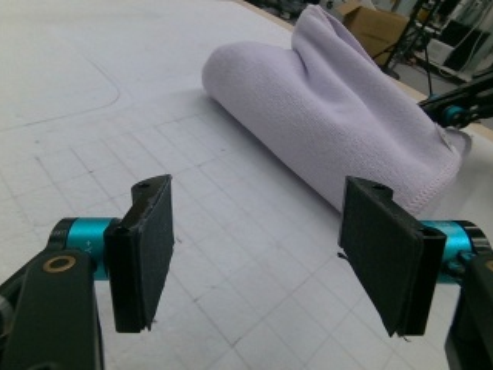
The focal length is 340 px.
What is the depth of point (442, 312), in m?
0.17
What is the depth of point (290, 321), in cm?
15.0
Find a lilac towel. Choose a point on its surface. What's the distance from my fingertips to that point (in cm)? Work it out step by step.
Where the fingertips would meet: pixel (253, 207), depth ≈ 11.4 cm
Lilac towel: pixel (310, 96), depth ≈ 22.6 cm
Ahead = object depth − fingertip depth = 22.6 − 11.4 = 11.2 cm
Right of the fingertips ≈ 4.8 cm
Down from the fingertips ≈ -6.7 cm
Total distance = √(ahead² + right² + down²) = √(11.2² + 4.8² + (-6.7)²) = 13.9 cm
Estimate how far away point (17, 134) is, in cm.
19.7
